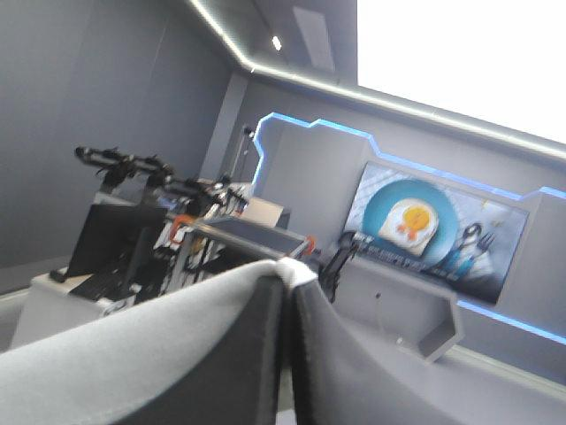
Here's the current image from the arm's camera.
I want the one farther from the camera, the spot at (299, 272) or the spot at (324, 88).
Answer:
the spot at (324, 88)
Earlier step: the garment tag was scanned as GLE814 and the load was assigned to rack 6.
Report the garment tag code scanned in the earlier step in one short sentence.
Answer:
The garment tag was scanned as GLE814.
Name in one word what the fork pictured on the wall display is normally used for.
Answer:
Eating
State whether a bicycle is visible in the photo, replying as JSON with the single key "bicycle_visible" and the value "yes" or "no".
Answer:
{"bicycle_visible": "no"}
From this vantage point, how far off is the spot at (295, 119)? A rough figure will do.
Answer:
14 ft
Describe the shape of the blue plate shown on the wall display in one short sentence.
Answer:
The blue plate is round.
